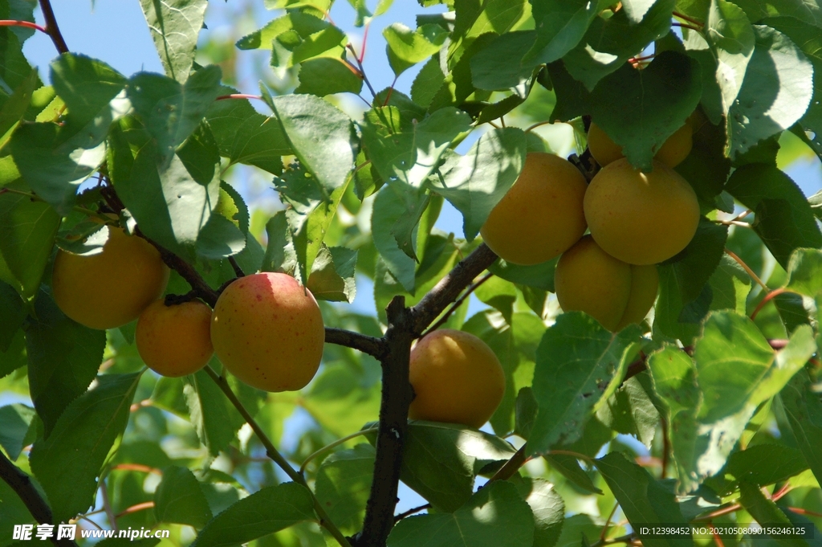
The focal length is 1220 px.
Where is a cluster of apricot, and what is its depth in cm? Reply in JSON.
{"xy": [187, 327], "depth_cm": 48.4}
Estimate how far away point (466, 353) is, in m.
0.545
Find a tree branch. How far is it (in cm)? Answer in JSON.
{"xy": [390, 425], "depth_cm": 51.9}
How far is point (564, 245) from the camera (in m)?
0.500
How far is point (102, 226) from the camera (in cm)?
47.6
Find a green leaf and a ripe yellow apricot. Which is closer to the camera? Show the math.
Green leaf: at (82, 444), depth: about 52.1 cm
Ripe yellow apricot: at (269, 332), depth: about 46.5 cm
Comparison: 46.5 < 52.1
Closer: ripe yellow apricot
